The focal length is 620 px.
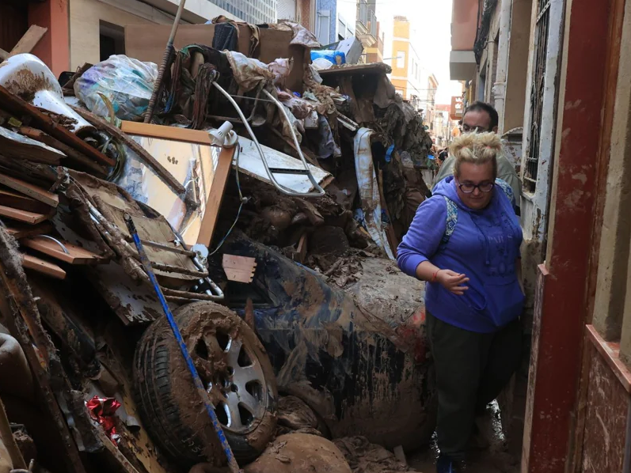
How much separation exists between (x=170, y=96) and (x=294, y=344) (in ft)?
9.12

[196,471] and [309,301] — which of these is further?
[309,301]

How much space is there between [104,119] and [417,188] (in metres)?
3.85

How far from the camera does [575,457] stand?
258 cm

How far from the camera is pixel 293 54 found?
7.39 meters

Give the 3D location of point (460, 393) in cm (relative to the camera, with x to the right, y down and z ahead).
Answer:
(79, 86, 338)

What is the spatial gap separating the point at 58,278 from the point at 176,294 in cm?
73

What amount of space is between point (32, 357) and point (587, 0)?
249 centimetres

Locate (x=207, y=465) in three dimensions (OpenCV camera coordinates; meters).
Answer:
(-0.49, 1.04, 2.72)

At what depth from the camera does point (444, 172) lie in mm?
4487

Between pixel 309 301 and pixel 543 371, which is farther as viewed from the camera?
pixel 309 301

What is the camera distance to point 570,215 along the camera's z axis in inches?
99.4

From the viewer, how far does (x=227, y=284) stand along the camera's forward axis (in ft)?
13.3

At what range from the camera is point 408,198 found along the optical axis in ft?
24.0

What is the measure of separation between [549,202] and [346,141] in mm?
3846

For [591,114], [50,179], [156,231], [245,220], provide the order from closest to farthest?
1. [591,114]
2. [50,179]
3. [156,231]
4. [245,220]

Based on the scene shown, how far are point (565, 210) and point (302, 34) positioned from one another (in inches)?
233

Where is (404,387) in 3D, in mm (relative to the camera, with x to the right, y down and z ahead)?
(526, 907, 3679)

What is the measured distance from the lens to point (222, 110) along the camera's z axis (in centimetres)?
562

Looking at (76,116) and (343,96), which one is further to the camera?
(343,96)

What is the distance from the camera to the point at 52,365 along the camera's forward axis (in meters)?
2.21

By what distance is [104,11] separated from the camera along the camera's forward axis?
1253cm

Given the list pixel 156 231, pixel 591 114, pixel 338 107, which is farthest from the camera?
pixel 338 107
